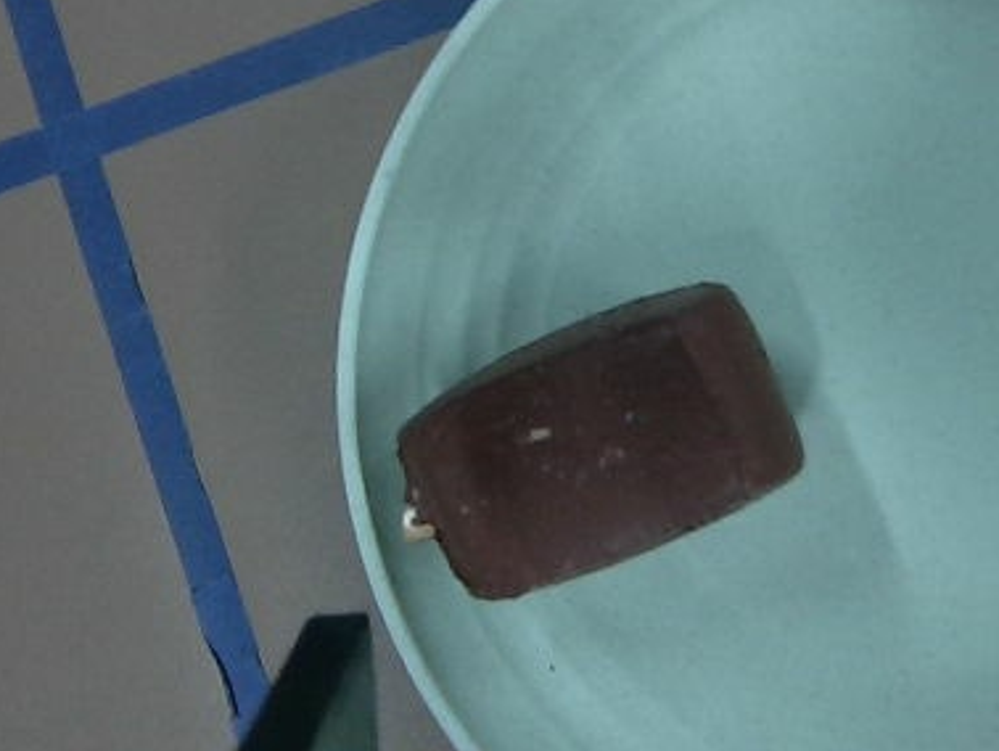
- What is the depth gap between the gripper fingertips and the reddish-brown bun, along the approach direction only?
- about 3 cm
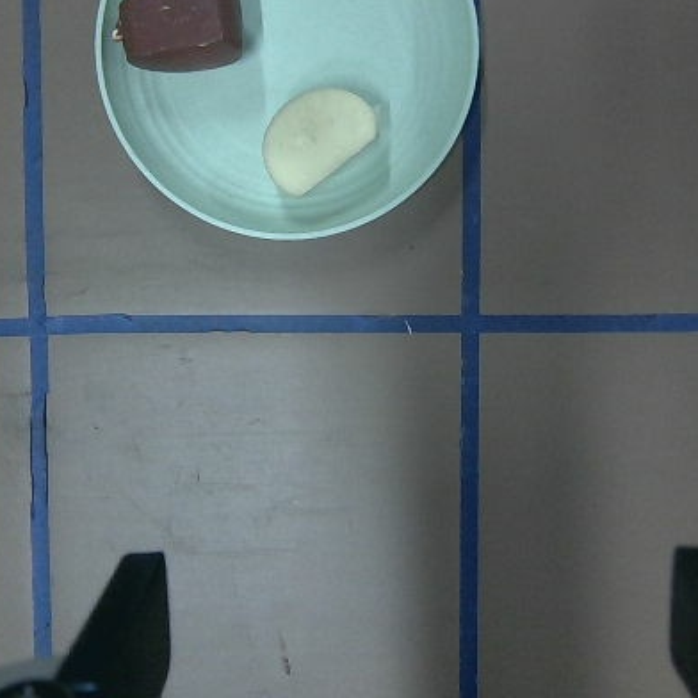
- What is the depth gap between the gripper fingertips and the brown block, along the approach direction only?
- about 23 cm
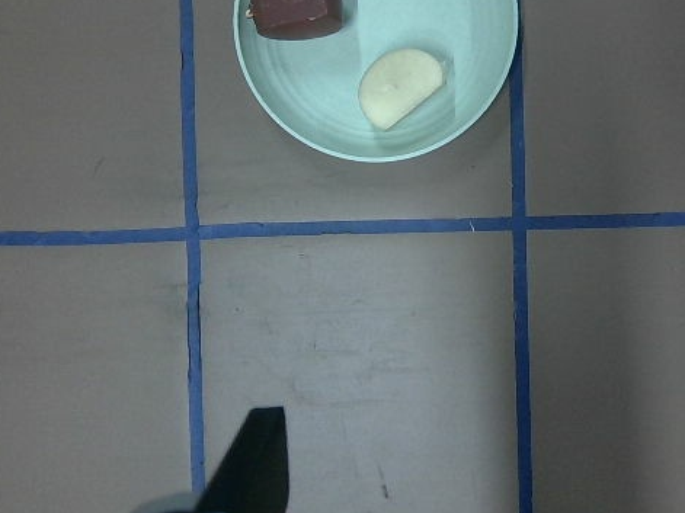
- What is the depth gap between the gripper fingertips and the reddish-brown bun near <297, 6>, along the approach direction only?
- about 31 cm
